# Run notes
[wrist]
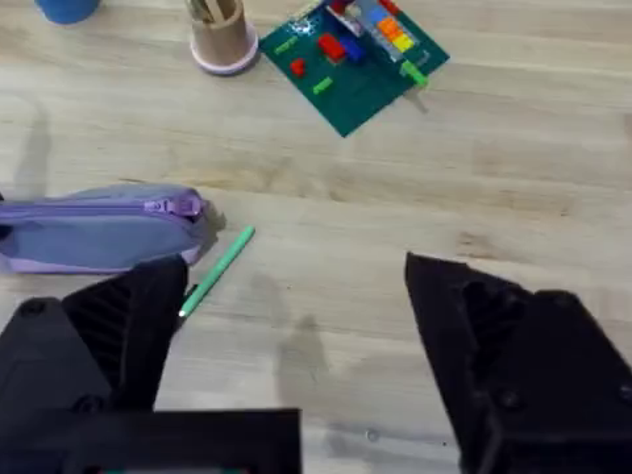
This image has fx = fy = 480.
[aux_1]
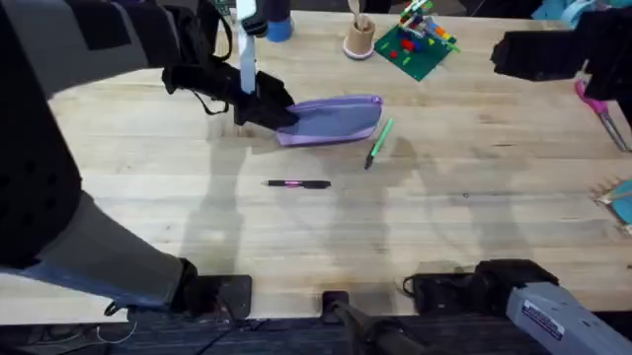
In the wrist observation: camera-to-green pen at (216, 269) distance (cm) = 48.5
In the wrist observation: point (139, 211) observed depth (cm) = 41.0
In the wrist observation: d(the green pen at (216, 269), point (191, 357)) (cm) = 9.0
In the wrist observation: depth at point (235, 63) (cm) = 54.2
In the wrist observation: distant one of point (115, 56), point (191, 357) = point (115, 56)
